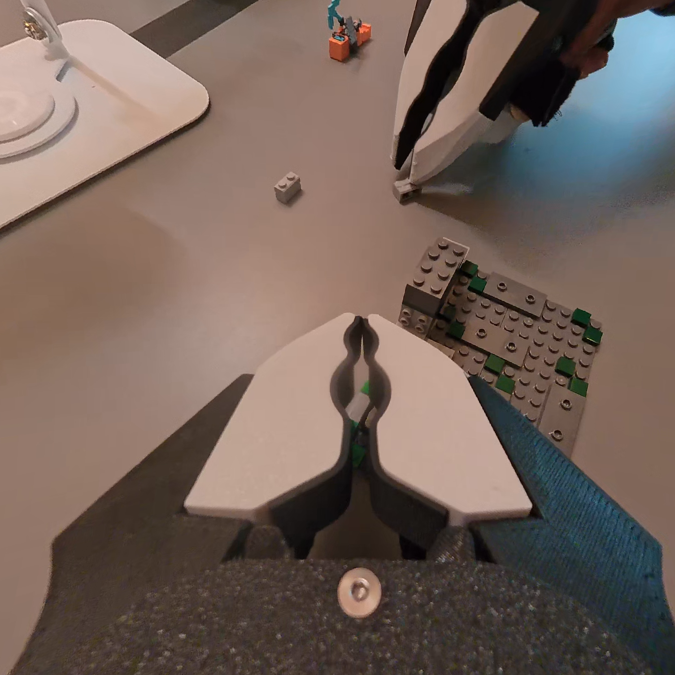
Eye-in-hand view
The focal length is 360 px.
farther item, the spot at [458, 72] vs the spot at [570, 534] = the spot at [458, 72]
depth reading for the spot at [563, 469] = 2.7 inches
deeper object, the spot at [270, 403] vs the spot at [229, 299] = the spot at [229, 299]
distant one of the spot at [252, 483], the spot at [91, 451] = the spot at [91, 451]
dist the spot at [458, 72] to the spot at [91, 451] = 10.7 inches
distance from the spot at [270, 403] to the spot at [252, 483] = 0.9 inches
